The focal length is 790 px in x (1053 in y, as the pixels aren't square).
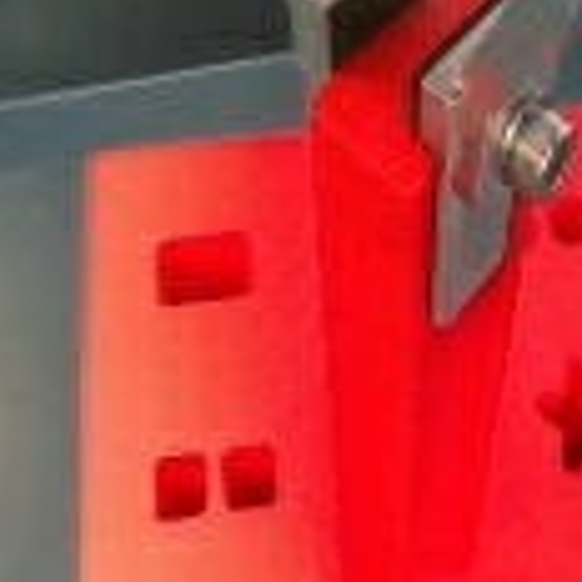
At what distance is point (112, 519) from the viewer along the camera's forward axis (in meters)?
0.28

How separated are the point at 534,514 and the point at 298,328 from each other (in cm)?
10.3

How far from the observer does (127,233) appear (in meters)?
0.33

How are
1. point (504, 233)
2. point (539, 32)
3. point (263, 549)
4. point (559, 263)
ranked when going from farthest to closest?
point (559, 263)
point (263, 549)
point (504, 233)
point (539, 32)

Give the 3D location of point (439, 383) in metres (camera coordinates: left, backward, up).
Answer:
(-0.032, -0.166, -0.015)

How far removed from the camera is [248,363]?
0.30 metres

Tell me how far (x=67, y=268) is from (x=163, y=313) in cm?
9.1

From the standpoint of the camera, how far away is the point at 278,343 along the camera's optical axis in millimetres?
302

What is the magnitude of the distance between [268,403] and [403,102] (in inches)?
6.94

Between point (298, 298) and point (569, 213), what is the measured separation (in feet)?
0.40

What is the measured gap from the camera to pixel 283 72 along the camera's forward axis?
0.43 m

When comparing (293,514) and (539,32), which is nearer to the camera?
(539,32)

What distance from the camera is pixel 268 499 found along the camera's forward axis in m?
0.30

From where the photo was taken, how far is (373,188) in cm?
12.5

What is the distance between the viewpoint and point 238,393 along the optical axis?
294mm

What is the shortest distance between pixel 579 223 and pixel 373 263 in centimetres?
22.6

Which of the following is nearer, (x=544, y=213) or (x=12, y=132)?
(x=544, y=213)

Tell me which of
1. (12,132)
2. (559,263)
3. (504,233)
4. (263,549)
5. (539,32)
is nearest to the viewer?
(539,32)

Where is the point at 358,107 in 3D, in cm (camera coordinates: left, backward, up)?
(-1.1, -12.7, 2.2)

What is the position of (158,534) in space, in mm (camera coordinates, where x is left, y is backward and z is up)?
(46, -273, -64)

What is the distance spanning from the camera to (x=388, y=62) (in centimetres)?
13.0

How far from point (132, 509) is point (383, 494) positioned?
12.6 cm

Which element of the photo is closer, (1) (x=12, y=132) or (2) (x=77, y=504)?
(2) (x=77, y=504)
